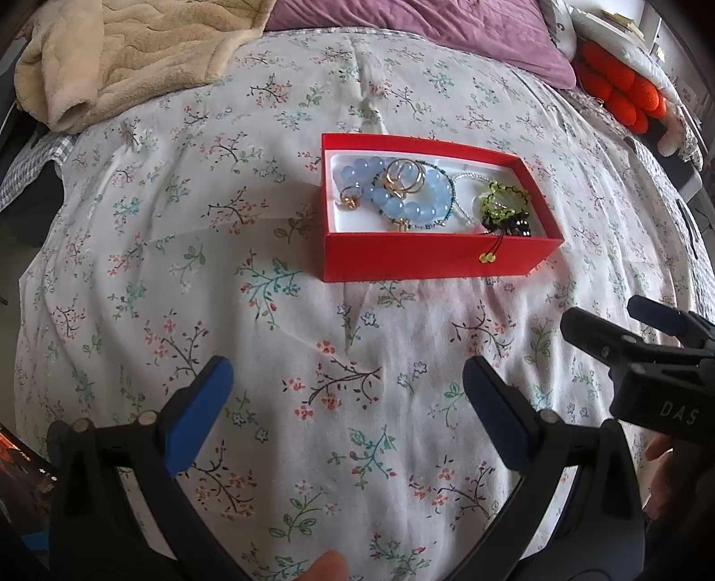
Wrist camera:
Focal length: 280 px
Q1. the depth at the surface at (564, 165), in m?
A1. 0.277m

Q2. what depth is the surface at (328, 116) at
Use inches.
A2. 10.5in

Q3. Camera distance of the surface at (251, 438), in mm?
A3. 140mm

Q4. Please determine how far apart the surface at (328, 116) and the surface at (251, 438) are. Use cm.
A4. 30.7cm

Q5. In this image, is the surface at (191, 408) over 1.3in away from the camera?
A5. yes

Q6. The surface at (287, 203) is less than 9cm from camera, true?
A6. no

